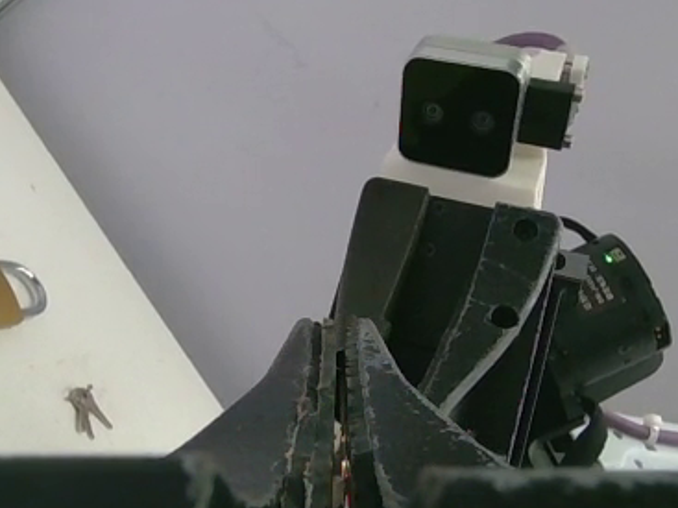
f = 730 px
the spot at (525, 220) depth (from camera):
226 millimetres
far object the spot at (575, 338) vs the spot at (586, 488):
the spot at (575, 338)
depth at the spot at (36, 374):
579 millimetres
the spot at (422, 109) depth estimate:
253 millimetres
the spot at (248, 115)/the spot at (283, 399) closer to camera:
the spot at (283, 399)
